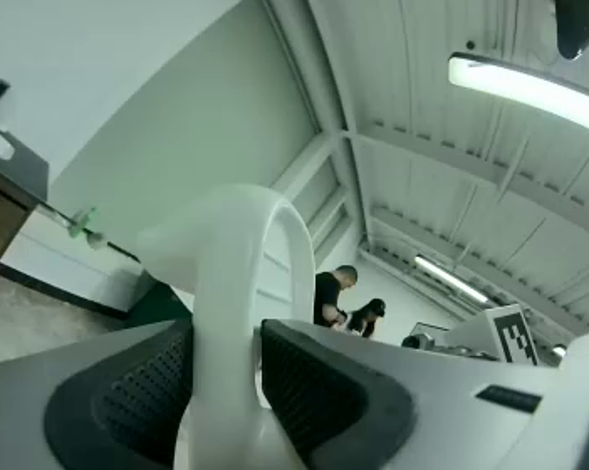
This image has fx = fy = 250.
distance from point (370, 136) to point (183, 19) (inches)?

81in

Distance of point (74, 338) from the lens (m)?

1.08m

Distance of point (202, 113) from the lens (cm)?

152cm

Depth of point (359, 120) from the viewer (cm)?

248cm

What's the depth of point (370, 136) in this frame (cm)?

252cm

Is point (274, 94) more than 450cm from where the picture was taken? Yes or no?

No

